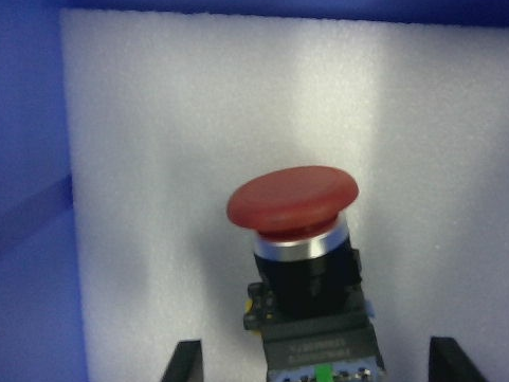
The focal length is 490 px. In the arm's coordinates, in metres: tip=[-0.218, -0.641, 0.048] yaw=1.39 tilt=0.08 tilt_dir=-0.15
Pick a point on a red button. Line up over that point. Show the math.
Red button: at (293, 203)
Where the gripper would land: (314, 360)
Offset right in the image ≈ -0.006 m
Offset up in the image ≈ 0.055 m
Image right, in the arm's axes = (cos(yaw), sin(yaw)) = (cos(1.39), sin(1.39)) = (0.180, 0.984)
Image up, in the arm's axes = (-sin(yaw), cos(yaw)) = (-0.984, 0.180)
Move = offset right × image right + offset up × image up = -0.006 × (0.180, 0.984) + 0.055 × (-0.984, 0.180) = (-0.055, 0.004) m
New position = tip + move = (-0.218, -0.641) + (-0.055, 0.004) = (-0.273, -0.637) m
Length of the move = √((-0.055)² + 0.004²) = 0.055 m
Lined up before the move (within 0.02 m)? 0.055 ≥ 0.02, so no
